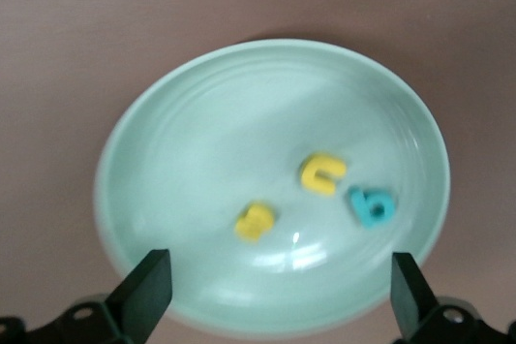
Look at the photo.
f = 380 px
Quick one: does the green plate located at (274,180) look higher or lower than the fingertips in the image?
Higher
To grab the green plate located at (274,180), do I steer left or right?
Left
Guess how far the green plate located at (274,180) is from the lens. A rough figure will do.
23 cm
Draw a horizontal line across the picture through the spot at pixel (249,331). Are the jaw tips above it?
Yes
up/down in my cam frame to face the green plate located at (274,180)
Up
